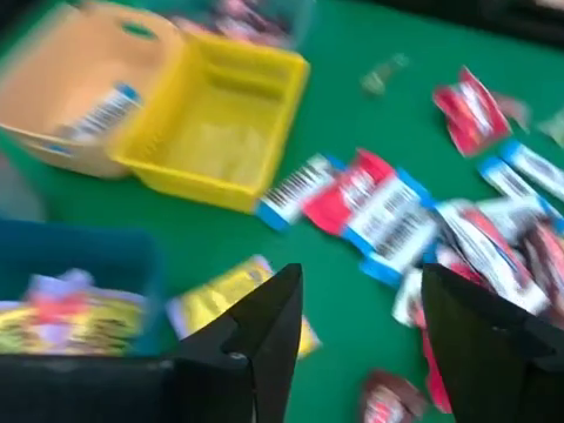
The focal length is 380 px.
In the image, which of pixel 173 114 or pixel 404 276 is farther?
pixel 173 114

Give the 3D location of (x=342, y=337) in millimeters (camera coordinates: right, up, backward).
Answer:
(45, -93, -275)

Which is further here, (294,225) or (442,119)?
(442,119)

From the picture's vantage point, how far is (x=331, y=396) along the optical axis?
255 millimetres

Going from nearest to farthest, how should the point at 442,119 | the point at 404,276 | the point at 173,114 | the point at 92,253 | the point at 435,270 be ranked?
1. the point at 435,270
2. the point at 92,253
3. the point at 404,276
4. the point at 173,114
5. the point at 442,119

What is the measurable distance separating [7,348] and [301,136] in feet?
0.889

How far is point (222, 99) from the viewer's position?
38.4 centimetres

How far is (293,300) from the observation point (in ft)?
0.283

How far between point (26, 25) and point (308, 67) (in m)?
0.304

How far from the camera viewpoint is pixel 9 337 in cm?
23.1

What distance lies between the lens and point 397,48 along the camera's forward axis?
444 mm

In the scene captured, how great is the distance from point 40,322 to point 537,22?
0.615 m

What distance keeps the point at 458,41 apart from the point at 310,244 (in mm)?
345

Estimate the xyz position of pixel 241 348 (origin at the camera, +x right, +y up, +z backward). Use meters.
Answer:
(-0.006, -0.022, -0.061)

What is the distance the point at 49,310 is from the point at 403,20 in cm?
48.3

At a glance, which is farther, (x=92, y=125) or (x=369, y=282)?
(x=92, y=125)

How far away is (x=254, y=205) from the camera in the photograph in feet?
0.992

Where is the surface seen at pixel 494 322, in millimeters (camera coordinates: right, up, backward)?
(38, -20, -65)

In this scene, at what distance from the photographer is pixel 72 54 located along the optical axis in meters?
0.361

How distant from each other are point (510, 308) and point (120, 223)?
298 mm

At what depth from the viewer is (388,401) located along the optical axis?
9.21 inches

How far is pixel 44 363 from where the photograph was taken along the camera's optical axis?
0.038 m

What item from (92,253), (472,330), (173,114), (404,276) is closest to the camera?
(472,330)
